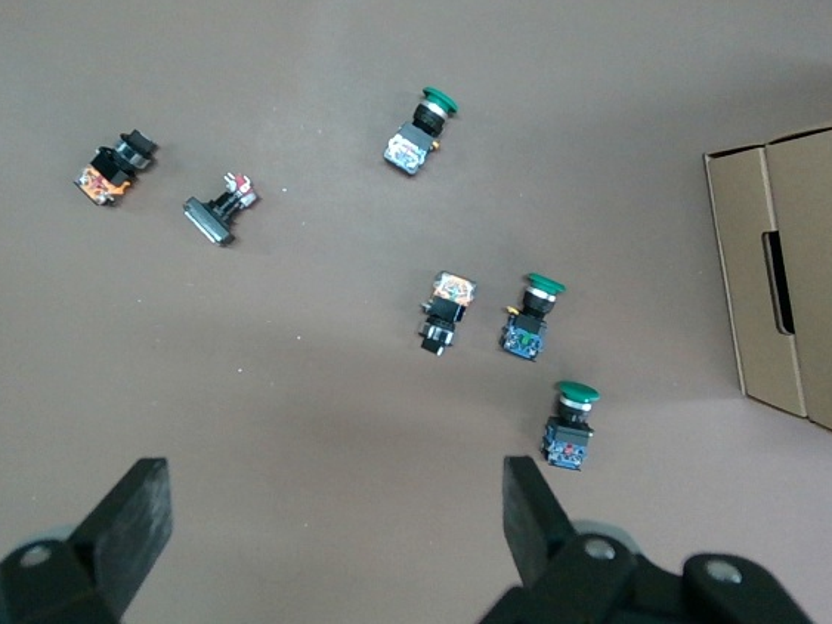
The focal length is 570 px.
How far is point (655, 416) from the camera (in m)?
0.555
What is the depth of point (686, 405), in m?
0.553
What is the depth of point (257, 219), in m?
0.556
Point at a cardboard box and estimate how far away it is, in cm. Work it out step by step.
Pixel: (776, 194)
Opposite edges: (774, 142), (774, 404)
Apparent size = 404 - 142 = 262 px
Actual size ≈ 23.0 cm
Depth = focal length * actual size / apparent size = 570 * 23.0 / 262 = 50.0 cm
